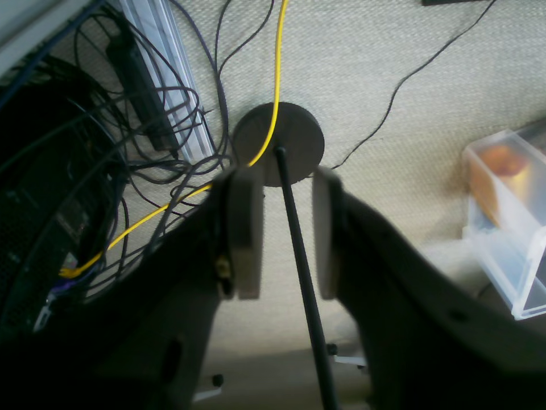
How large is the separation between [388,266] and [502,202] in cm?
81.8

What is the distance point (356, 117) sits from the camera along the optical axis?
0.695 metres

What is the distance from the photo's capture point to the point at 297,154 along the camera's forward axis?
724mm

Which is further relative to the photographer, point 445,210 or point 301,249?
point 445,210

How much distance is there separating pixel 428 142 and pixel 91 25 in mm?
743

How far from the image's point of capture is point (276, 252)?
105.2 cm

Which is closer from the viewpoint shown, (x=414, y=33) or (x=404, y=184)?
(x=414, y=33)

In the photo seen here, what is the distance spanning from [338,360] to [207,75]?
165.4cm

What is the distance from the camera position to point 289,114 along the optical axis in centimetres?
65.7

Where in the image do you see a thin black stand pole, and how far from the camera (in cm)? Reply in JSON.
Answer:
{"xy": [300, 244], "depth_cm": 51.9}

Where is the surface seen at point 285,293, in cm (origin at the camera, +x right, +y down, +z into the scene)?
(5.4, 35.7, 125.7)

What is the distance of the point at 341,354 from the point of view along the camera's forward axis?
1.710 m

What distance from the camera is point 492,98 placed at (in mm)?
693

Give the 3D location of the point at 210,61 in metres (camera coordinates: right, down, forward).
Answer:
(-0.113, -0.262, 0.576)

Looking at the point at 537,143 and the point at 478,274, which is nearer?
the point at 537,143

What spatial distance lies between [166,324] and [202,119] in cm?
61.9

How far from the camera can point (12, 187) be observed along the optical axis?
1.338 feet

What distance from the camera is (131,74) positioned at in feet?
1.757
